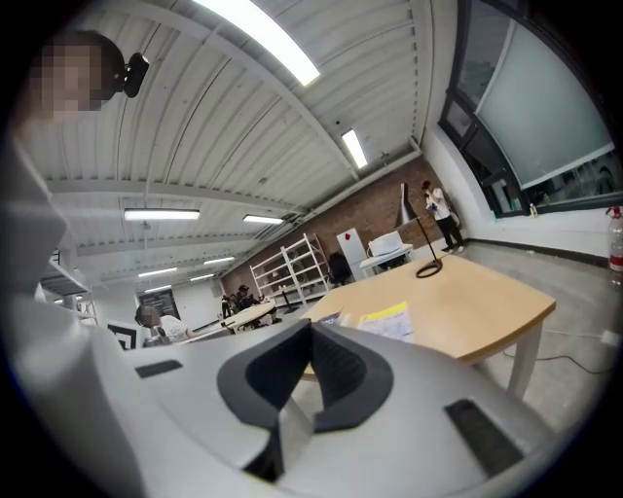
Identify the one closer to the camera: the spot at pixel 239,263 or the yellow book at 387,319. Tell me briefly.

The yellow book at 387,319, I think.

Is the spot at pixel 283,270 more distant from the camera than 30 feet? True or false?

False

between the spot at pixel 357,266 and the spot at pixel 352,325 which is further from camera
Tell me briefly.

the spot at pixel 357,266

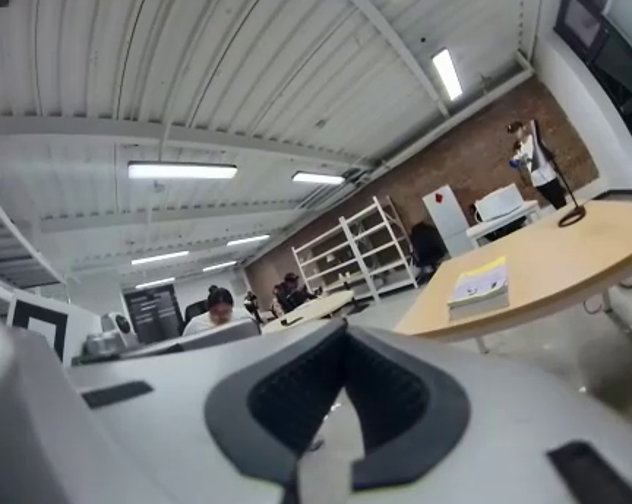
Identify the one closer to the camera: the spot at pixel 479,282 or the spot at pixel 217,275. Tell me briefly.

The spot at pixel 479,282, I think.

Is the book at 477,285 more distant from the camera than 1.3 feet? True or false?

True

between the spot at pixel 452,104 and the spot at pixel 403,70 which is further from camera
Tell me briefly.

the spot at pixel 452,104

